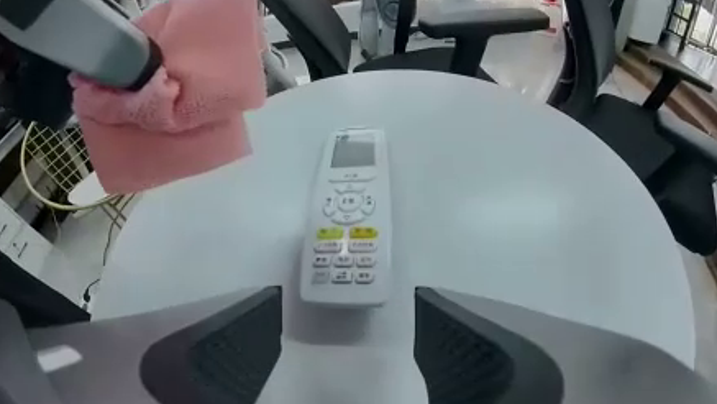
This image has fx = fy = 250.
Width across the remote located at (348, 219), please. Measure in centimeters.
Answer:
5.1
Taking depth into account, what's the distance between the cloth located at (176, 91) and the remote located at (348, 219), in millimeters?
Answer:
117
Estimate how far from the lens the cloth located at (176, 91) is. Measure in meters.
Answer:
0.091
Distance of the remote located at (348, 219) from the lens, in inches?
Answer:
6.1
